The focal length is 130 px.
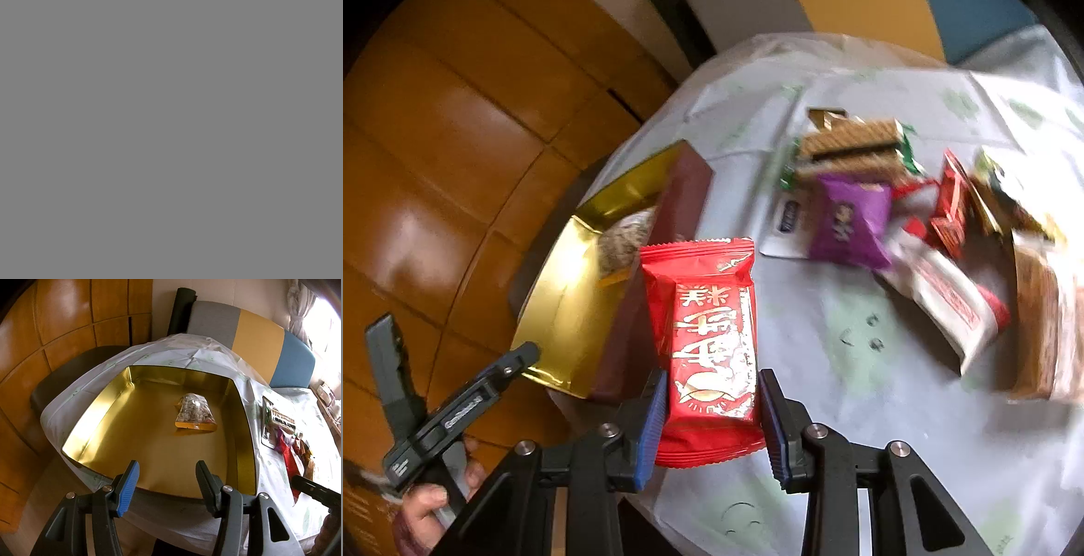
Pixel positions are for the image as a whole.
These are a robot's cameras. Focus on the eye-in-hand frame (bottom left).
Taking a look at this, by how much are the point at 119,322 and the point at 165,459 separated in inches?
44.68

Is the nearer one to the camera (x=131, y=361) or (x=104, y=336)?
(x=131, y=361)

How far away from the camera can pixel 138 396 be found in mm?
302

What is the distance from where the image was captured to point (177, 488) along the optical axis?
0.176m

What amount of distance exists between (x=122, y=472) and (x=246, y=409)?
1.045 feet

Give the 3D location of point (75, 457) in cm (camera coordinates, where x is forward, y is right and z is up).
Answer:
(17.9, -15.7, -5.0)

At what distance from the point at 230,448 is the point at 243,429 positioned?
0.142 feet

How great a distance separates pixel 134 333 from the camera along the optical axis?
3.203 feet

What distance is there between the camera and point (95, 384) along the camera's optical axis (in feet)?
1.115

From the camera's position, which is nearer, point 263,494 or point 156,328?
point 263,494

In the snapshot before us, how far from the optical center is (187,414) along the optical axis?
23.6cm

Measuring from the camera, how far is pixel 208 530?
0.135 meters

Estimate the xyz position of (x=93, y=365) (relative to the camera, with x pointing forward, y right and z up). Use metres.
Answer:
(0.440, -0.307, 0.260)

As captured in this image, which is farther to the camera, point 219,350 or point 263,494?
point 219,350

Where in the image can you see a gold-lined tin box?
[89, 415]

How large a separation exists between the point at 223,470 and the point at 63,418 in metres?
0.368

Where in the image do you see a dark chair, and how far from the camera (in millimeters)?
[63, 381], 378 millimeters

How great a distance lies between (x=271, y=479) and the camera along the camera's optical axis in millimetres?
176

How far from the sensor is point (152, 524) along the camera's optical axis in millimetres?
143
